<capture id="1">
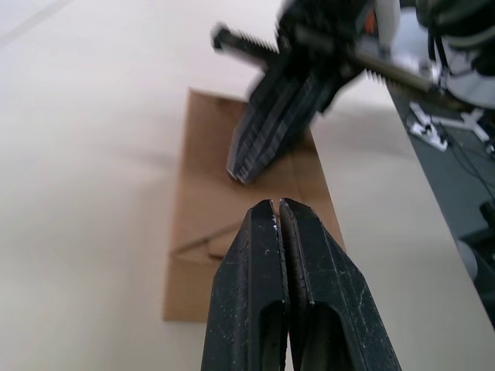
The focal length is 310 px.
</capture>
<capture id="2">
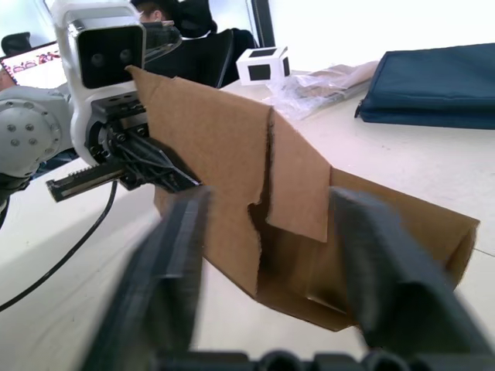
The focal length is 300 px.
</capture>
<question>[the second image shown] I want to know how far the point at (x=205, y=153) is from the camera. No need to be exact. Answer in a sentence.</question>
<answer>I'd estimate 5in.</answer>
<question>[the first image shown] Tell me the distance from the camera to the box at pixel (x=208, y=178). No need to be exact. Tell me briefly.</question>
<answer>Close to 5in.</answer>
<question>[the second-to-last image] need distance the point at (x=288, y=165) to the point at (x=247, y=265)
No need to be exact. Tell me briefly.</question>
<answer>Close to 3in.</answer>
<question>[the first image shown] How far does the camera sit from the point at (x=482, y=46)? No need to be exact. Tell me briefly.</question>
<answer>Around 10in.</answer>
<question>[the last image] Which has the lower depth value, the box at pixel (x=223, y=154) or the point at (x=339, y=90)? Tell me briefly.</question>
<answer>the box at pixel (x=223, y=154)</answer>
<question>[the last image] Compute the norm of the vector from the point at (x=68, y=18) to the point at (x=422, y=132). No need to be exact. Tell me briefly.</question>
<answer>roughly 18in</answer>
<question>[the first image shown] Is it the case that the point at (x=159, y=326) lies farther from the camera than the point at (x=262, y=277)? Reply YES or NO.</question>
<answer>YES</answer>
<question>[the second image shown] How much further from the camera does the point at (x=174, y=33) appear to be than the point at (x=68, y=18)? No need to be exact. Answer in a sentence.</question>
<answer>It's 2in farther away.</answer>
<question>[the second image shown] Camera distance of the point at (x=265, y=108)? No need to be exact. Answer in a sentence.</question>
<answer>The point at (x=265, y=108) sits about 4in away.</answer>
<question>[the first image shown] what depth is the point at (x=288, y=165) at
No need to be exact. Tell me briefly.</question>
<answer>About 5in.</answer>
